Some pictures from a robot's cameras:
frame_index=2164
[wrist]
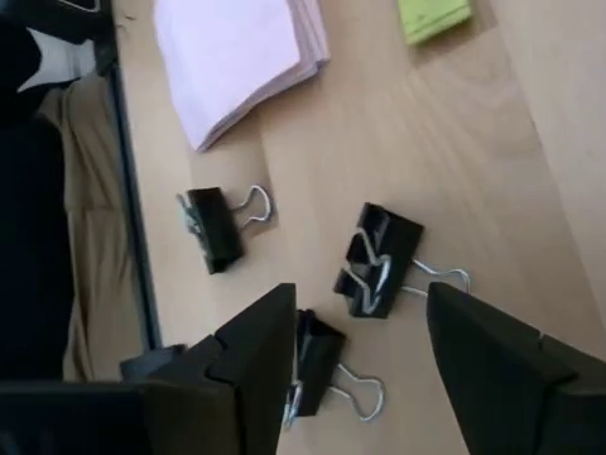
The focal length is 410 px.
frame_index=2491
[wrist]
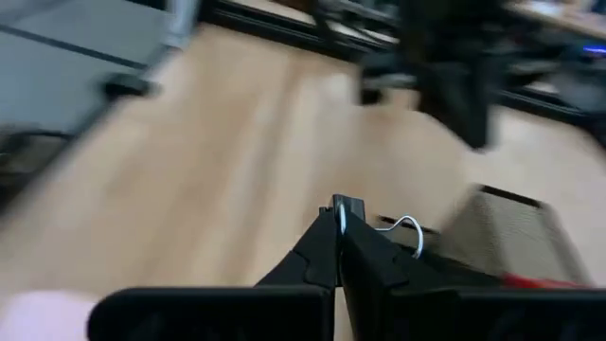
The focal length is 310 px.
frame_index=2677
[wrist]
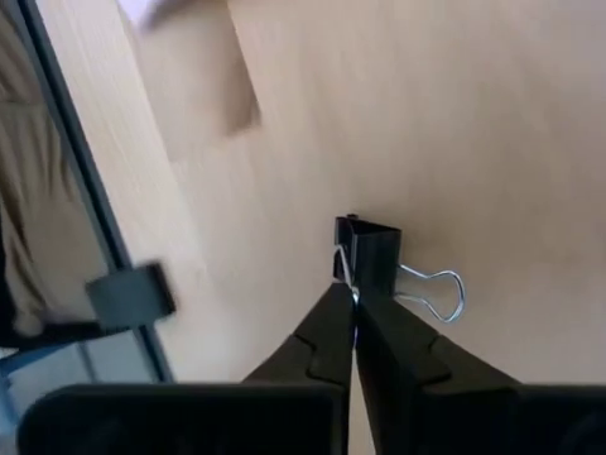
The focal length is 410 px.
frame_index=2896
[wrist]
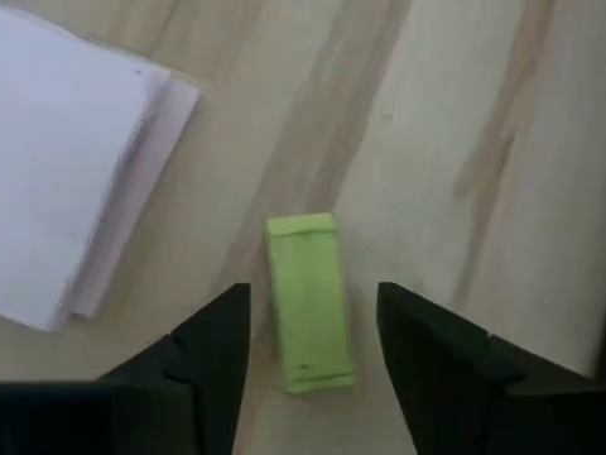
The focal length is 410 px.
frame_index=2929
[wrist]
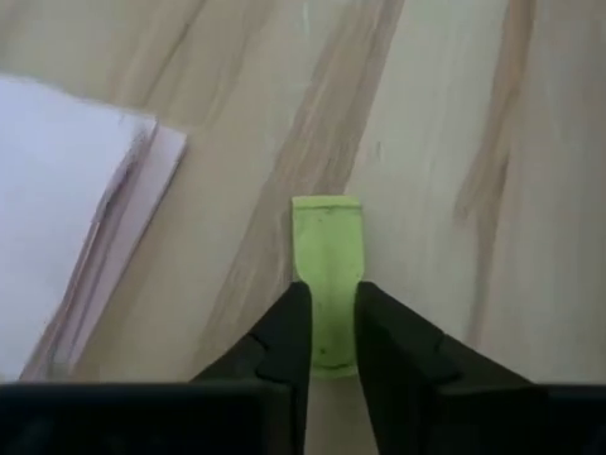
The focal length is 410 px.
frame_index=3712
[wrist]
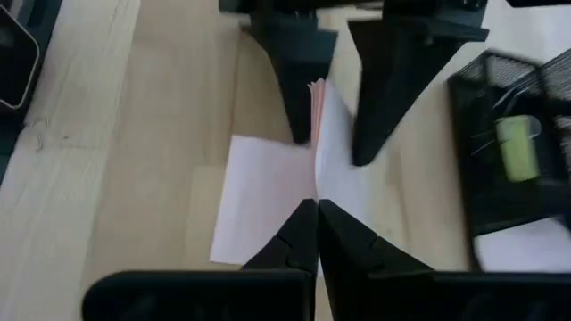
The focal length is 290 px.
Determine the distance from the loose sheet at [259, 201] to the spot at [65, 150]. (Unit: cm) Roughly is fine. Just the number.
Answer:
11
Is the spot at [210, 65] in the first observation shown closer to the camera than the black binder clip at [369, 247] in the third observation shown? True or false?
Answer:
False.
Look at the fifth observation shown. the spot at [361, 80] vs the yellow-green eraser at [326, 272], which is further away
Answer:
spot at [361, 80]
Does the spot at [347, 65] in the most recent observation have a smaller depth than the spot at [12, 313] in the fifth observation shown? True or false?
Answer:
False.
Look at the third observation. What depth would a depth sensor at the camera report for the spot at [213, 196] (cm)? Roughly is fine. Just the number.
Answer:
16
